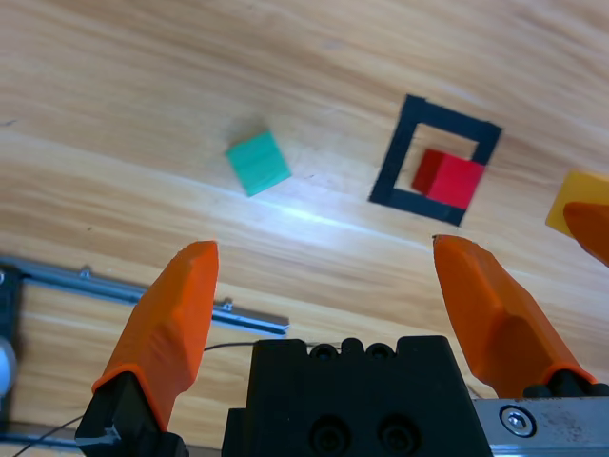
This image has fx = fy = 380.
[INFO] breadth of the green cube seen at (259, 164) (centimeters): 3.9
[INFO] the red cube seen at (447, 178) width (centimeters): 5.1
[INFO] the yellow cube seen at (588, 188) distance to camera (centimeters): 22.9
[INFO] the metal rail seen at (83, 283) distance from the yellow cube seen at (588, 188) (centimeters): 40.2
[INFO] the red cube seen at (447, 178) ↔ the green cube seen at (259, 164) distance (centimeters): 15.9
